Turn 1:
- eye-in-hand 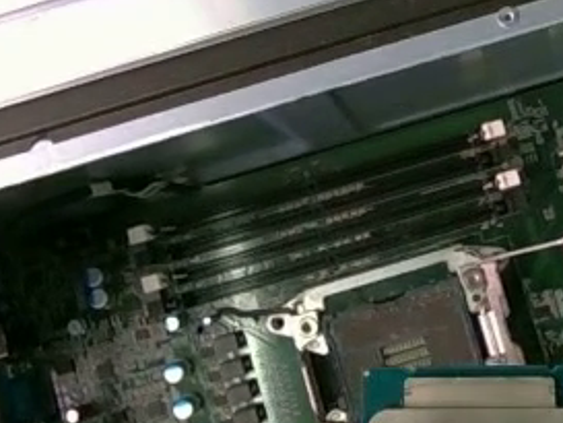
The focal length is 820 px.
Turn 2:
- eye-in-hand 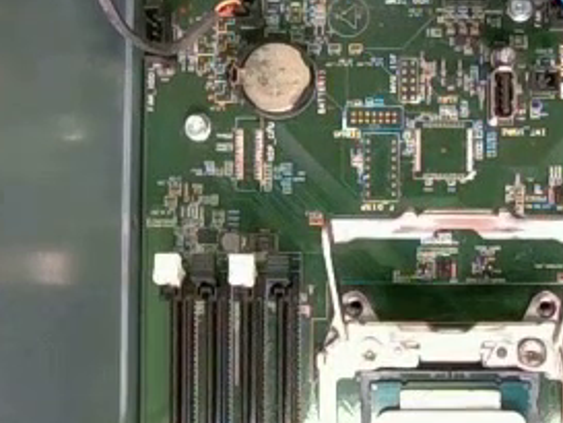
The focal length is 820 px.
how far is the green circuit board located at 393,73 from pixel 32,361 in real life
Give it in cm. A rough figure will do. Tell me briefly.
About 12 cm.
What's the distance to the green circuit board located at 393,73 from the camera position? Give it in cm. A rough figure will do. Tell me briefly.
Looks like 24 cm.
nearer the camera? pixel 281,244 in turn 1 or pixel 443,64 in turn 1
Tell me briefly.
Pixel 443,64 in turn 1, it seems.
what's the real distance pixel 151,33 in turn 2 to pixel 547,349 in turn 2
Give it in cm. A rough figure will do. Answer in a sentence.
It comes to 15 cm.
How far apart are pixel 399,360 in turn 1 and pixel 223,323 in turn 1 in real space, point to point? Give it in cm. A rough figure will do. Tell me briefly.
Somewhere around 7 cm.
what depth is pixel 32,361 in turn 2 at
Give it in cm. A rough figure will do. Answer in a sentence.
Pixel 32,361 in turn 2 sits about 20 cm away.
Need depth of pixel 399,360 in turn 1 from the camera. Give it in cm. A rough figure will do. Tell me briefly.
Approximately 33 cm.
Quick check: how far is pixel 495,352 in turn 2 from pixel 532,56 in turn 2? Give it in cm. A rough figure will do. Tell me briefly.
About 9 cm.
